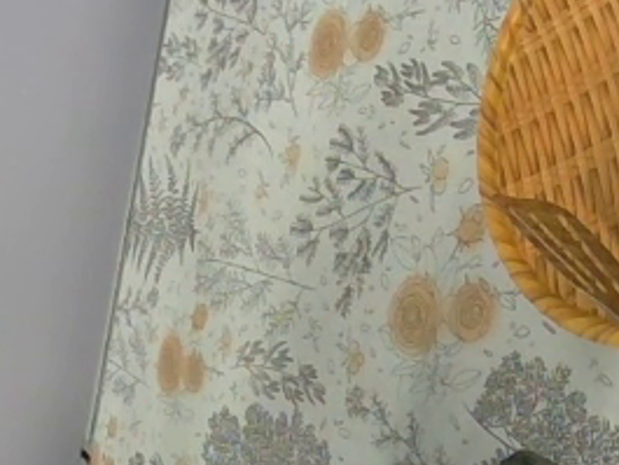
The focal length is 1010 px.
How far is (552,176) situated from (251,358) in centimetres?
27.1

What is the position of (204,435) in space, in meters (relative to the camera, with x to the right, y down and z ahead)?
(-0.072, 0.138, 0.674)

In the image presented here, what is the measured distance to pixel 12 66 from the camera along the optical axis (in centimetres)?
84.8

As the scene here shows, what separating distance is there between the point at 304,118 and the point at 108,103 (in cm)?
33.6

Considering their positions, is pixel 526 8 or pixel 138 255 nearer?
pixel 526 8

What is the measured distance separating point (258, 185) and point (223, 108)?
0.261 ft

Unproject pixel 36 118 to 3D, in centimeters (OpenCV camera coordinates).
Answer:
(-23.6, -9.8, 86.7)

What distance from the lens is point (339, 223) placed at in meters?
0.566

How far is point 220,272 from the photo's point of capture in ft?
2.228

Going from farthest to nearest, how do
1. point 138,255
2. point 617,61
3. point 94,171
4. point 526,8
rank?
point 94,171
point 138,255
point 526,8
point 617,61

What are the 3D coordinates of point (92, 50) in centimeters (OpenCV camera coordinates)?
(-18.9, -15.6, 87.9)

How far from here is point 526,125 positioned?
432 millimetres

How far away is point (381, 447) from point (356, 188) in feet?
0.461

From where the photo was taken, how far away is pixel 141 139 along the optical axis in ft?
2.991

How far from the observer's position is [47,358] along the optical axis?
0.919m

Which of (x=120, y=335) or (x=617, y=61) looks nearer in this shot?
(x=617, y=61)

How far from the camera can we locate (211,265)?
69.4cm

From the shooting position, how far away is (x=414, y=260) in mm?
506

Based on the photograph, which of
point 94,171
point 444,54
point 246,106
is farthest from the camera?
point 94,171

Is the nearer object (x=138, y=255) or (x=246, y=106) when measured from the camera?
(x=246, y=106)

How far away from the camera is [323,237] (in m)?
0.580

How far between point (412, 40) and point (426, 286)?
5.03 inches

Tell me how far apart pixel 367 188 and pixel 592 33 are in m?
0.163
